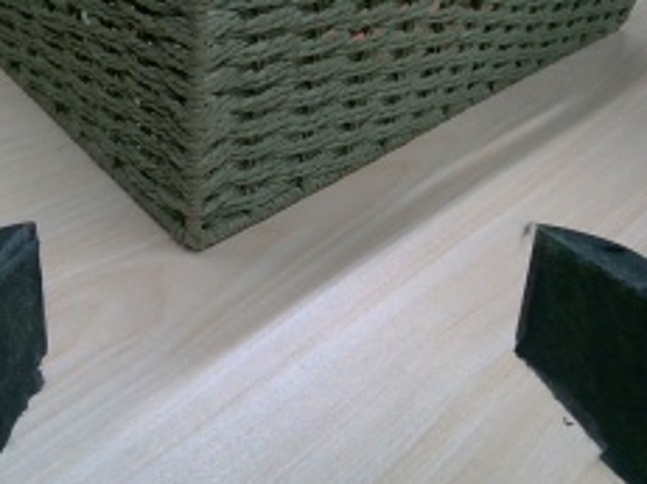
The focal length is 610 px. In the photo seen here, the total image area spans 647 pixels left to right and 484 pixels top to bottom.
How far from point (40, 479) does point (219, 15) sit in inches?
5.87

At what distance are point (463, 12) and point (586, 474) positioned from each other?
0.20 metres

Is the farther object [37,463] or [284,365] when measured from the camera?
[284,365]

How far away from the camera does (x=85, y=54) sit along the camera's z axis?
0.23 metres

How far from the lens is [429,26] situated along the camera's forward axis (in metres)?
0.28

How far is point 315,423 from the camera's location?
0.20 meters

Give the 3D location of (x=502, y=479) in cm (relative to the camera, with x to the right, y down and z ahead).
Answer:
(5.2, 7.1, 19.5)

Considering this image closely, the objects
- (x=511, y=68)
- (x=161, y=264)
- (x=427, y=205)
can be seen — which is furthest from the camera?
(x=511, y=68)

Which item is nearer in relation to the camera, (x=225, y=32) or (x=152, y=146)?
(x=225, y=32)

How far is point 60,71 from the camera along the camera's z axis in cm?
25.8

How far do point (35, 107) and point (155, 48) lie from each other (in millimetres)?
131

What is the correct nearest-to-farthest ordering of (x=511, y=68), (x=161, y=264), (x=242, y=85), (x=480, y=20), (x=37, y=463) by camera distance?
(x=37, y=463) → (x=242, y=85) → (x=161, y=264) → (x=480, y=20) → (x=511, y=68)

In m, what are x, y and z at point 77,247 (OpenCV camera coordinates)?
(-0.098, 0.002, 0.231)

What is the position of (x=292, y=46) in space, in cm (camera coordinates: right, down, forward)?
(-1.1, -7.0, 21.5)

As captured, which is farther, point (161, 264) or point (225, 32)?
point (161, 264)

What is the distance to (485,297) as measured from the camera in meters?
0.25

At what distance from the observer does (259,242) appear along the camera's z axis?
25.0 cm

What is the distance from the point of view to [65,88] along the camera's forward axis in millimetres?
262

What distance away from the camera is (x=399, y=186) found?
0.29m

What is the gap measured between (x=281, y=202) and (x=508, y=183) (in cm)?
11.3

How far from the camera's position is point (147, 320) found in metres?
0.21

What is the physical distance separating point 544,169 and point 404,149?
0.225 ft

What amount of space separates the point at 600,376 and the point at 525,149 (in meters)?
0.26
